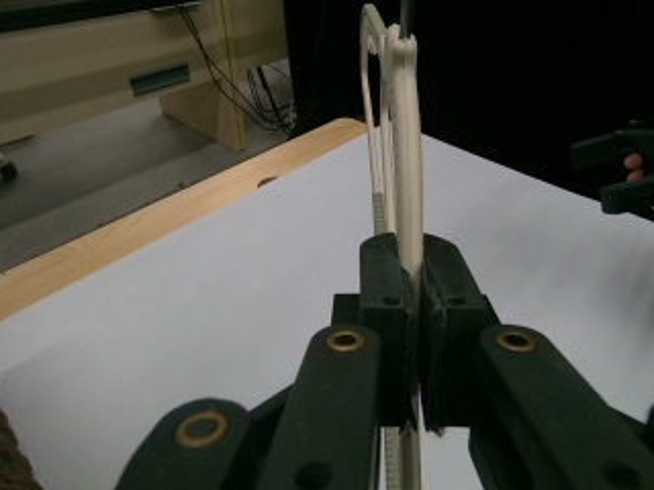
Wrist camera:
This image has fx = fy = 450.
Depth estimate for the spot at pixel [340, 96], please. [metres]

around 1.524 metres

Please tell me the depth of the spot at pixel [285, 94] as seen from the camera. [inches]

around 83.3 inches

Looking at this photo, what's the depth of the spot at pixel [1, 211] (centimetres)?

around 156.5 centimetres

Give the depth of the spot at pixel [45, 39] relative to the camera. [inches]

around 49.5 inches

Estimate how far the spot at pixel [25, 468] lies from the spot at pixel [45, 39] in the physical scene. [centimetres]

around 131.6 centimetres

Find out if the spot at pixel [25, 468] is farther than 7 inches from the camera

yes

